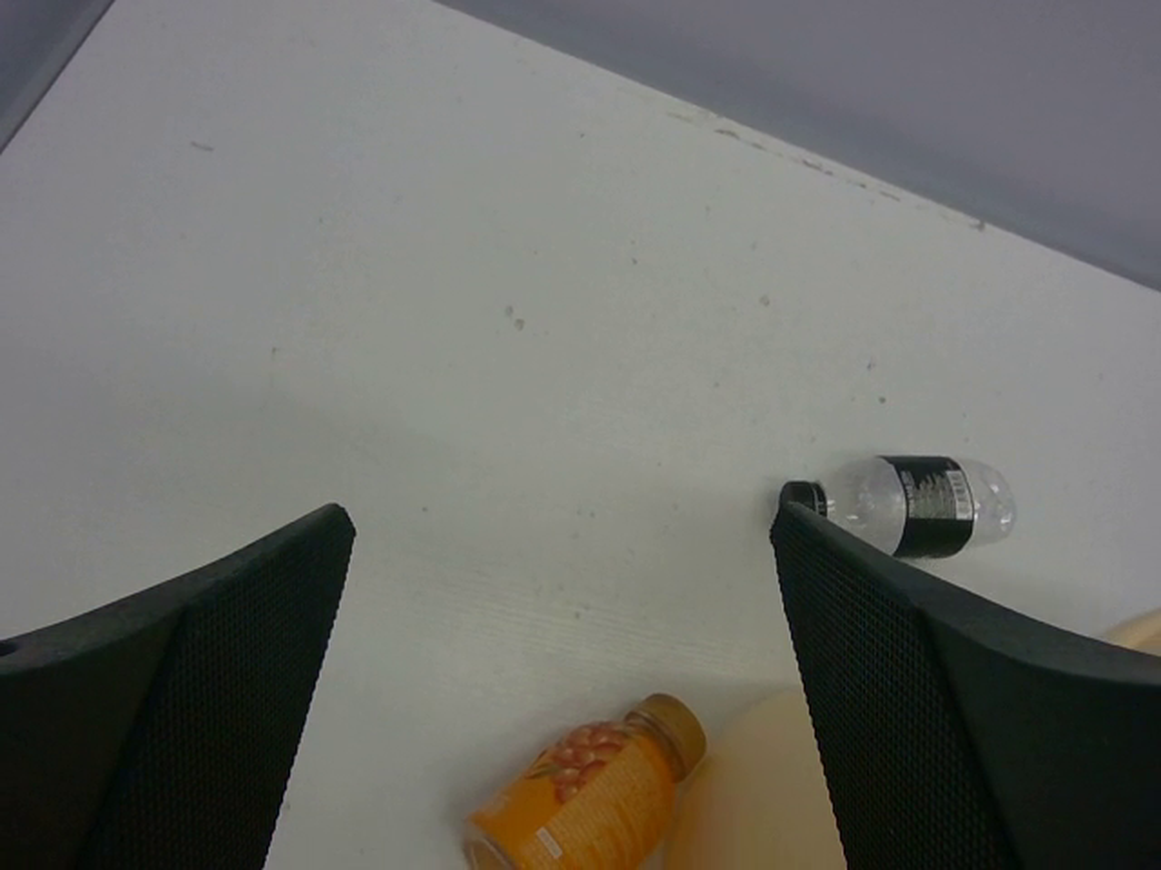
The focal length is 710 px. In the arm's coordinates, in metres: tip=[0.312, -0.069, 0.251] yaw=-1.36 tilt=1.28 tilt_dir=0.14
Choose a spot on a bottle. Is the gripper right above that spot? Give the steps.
Bottle: pixel (590, 807)
Where the gripper would land: (450, 675)
Offset right in the picture ≈ 0.056 m
Offset up in the picture ≈ -0.057 m
Picture right, in the arm's axes = (cos(yaw), sin(yaw)) = (cos(-1.36), sin(-1.36)) = (0.209, -0.978)
Picture up, in the arm's axes = (-sin(yaw), cos(yaw)) = (0.978, 0.209)
Move = offset right × picture right + offset up × picture up = 0.056 × (0.209, -0.978) + (-0.057) × (0.978, 0.209) = (-0.044, -0.067) m
New position = tip + move = (0.312, -0.069) + (-0.044, -0.067) = (0.268, -0.136) m
Distance to move = √((-0.044)² + (-0.067)²) = 0.080 m
Lined up (within 0.02 m)? 0.080 ≥ 0.02, so no
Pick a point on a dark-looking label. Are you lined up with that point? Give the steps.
Dark-looking label: pixel (940, 508)
Where the gripper would land: (450, 675)
Offset right in the picture ≈ 0.265 m
Offset up in the picture ≈ 0.094 m
Picture right, in the arm's axes = (cos(yaw), sin(yaw)) = (cos(-1.36), sin(-1.36)) = (0.209, -0.978)
Picture up, in the arm's axes = (-sin(yaw), cos(yaw)) = (0.978, 0.209)
Move = offset right × picture right + offset up × picture up = 0.265 × (0.209, -0.978) + 0.094 × (0.978, 0.209) = (0.147, -0.240) m
New position = tip + move = (0.312, -0.069) + (0.147, -0.240) = (0.459, -0.309) m
Distance to move = √(0.147² + (-0.240)²) = 0.281 m
Lined up (within 0.02 m)? 0.281 ≥ 0.02, so no
